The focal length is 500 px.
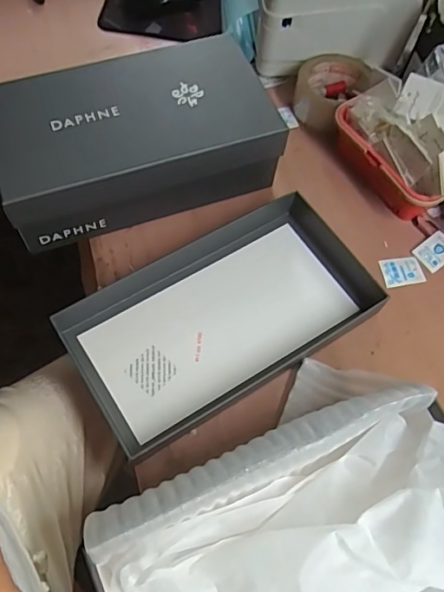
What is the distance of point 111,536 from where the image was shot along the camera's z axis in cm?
33.8

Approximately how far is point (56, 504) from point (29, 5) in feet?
2.233

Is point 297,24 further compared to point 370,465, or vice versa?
point 297,24

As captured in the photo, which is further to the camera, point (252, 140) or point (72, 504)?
point (252, 140)

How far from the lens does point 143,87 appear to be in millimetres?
541

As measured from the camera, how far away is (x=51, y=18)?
0.716m

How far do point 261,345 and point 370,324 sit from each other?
0.121 m

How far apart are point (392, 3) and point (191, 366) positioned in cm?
48.8

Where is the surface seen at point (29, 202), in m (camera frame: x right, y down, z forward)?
(-0.183, -0.088, 0.473)

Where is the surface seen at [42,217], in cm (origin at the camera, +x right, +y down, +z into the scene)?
(-17.8, -7.7, 49.2)

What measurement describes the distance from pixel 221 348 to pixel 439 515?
24.5cm

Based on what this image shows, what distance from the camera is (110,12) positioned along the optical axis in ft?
2.386

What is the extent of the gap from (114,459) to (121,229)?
25.8 centimetres

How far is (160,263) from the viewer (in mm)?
520

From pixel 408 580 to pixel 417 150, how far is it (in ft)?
1.363

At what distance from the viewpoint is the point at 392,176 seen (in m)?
0.560

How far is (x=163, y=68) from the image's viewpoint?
0.555 meters

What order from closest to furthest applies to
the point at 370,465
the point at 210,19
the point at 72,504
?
the point at 370,465
the point at 72,504
the point at 210,19

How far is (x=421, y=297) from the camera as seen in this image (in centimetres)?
55.4

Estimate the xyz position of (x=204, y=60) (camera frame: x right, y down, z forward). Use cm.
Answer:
(-2.0, -25.8, 56.1)

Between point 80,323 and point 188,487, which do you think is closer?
point 188,487

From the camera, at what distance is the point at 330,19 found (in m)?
0.617

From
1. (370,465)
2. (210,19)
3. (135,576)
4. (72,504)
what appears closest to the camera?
(135,576)
